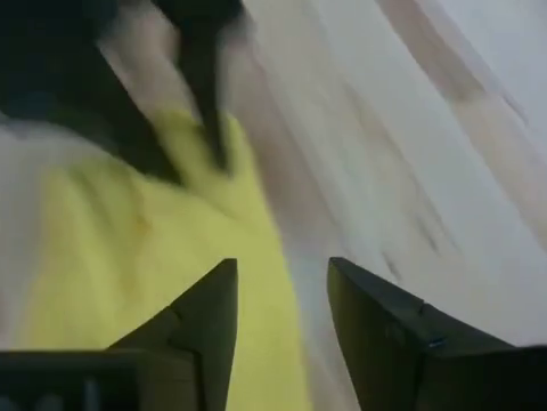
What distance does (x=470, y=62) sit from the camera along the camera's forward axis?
0.23m

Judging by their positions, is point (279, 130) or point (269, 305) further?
point (279, 130)

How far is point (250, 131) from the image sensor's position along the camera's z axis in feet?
0.66

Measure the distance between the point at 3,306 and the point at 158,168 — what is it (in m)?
0.09

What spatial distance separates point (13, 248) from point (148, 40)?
13.5 cm

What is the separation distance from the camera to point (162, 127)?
0.19m

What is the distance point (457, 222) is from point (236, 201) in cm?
11.5

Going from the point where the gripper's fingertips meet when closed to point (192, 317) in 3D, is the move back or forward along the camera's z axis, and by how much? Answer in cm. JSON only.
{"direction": "back", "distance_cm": 4.2}

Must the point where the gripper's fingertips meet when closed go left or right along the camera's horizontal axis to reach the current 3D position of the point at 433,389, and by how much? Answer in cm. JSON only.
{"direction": "right", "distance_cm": 2.2}

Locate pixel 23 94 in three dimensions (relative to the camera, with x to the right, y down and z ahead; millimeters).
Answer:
(-94, -42, 131)

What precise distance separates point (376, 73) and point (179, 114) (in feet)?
0.39

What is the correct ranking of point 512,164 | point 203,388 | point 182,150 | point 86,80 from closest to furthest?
1. point 203,388
2. point 86,80
3. point 182,150
4. point 512,164

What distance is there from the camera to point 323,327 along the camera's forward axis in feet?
0.56

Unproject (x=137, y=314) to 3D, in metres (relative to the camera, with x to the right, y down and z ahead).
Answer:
(-0.063, 0.050, 0.167)

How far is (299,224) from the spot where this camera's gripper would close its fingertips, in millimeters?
78

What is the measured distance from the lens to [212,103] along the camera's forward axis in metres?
0.17

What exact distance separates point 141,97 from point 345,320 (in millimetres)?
164

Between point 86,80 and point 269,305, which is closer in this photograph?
point 86,80

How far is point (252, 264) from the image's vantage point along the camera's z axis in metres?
0.18

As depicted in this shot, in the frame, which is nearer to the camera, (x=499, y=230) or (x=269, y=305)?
(x=269, y=305)

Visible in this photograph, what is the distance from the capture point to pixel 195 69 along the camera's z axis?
15.3 centimetres

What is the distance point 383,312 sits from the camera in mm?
73

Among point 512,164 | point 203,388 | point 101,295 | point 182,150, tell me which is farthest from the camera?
point 512,164

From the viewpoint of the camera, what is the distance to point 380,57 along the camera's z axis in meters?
0.23

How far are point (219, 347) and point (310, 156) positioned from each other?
5.55 inches

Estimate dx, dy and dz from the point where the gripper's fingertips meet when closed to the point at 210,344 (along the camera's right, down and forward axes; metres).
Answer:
(-0.014, 0.005, -0.045)

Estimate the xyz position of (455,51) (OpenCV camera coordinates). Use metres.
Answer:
(0.112, -0.094, 0.236)
